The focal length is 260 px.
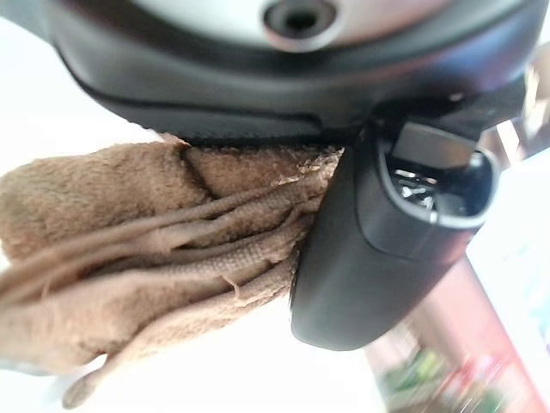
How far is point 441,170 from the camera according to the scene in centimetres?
6.2

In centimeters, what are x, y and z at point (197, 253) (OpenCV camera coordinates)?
(-3.1, 1.2, 8.9)

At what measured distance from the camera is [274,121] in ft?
0.214

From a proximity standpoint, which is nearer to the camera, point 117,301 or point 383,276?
point 383,276

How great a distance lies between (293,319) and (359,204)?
50mm

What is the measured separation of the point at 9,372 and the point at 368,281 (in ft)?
0.549

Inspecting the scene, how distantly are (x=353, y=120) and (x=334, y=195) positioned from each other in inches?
0.79

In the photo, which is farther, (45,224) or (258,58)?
(45,224)

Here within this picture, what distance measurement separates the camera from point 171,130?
0.226 feet

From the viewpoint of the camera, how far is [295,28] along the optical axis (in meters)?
0.044

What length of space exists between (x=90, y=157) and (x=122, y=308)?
0.054 meters

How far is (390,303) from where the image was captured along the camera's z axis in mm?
75

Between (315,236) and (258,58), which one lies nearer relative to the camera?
(258,58)

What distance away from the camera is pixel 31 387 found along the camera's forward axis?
0.397 ft

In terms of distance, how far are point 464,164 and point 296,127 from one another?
1.62 inches

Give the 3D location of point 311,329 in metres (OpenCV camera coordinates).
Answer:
(0.008, 0.037, 0.087)

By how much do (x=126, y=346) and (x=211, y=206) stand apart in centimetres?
6.7

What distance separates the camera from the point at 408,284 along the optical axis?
6.9 centimetres

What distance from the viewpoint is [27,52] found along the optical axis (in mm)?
163

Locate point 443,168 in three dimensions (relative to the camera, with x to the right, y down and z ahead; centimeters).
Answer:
(3.7, -1.2, 6.2)

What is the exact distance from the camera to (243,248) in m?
0.086
